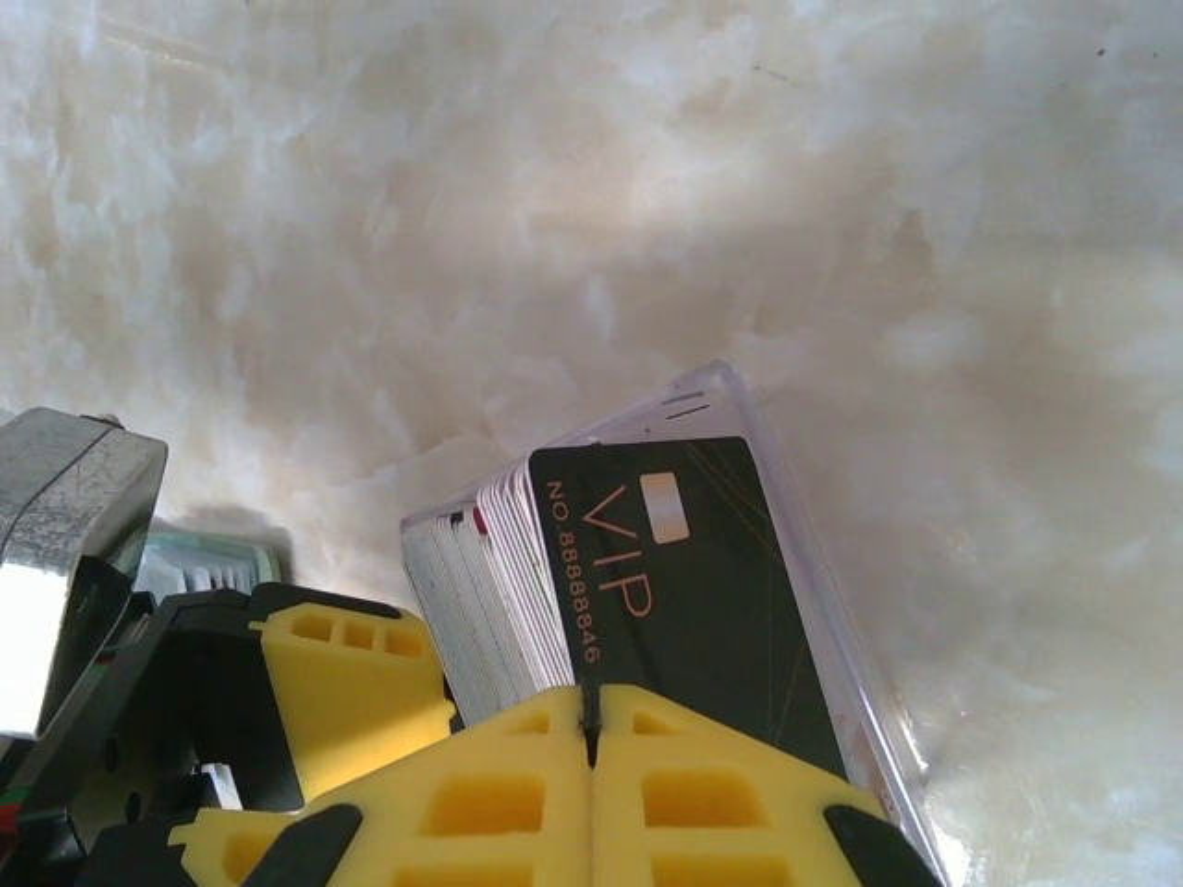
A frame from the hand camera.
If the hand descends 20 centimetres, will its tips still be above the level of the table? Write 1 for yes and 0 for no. 0
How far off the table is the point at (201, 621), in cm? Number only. 7.3
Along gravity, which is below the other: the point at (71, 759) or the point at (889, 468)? point at (889, 468)
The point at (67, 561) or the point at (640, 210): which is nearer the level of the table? point at (640, 210)
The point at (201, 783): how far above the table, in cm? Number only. 7.6
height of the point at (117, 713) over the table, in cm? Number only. 10.0
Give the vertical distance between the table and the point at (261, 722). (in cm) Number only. 6.4
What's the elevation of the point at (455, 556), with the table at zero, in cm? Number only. 6.2
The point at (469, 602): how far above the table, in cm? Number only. 6.3
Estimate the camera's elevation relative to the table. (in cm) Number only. 16.5
